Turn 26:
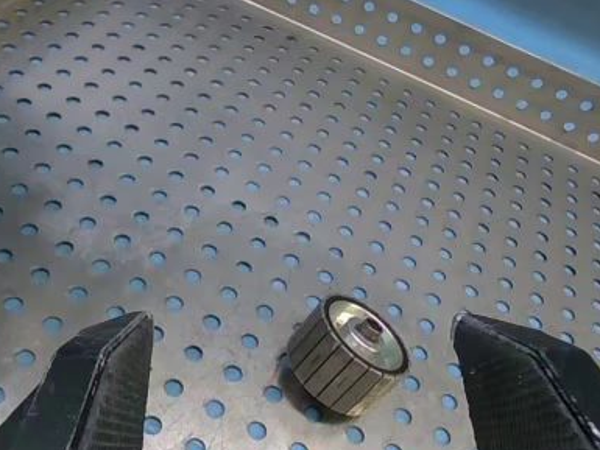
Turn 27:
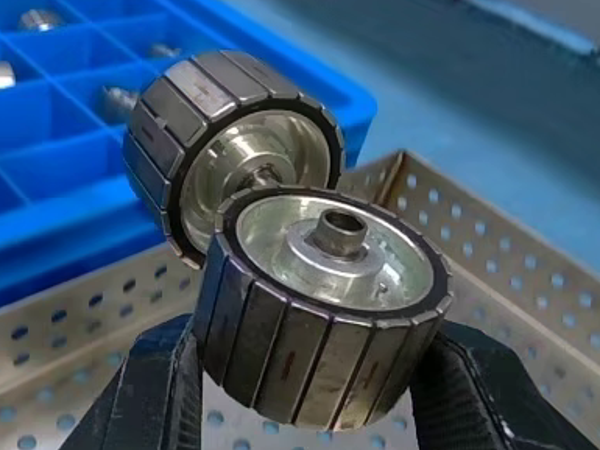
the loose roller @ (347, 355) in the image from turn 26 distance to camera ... 19 cm
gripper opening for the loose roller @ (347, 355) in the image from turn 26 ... 3 cm
